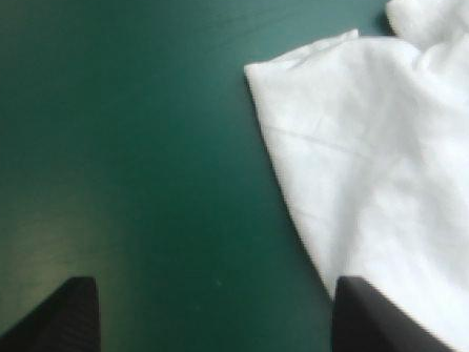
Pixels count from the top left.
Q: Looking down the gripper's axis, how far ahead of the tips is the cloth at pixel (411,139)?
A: About 0.094 m.
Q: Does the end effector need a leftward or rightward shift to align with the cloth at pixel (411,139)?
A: Right.
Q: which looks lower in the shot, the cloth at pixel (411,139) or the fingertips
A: The fingertips.
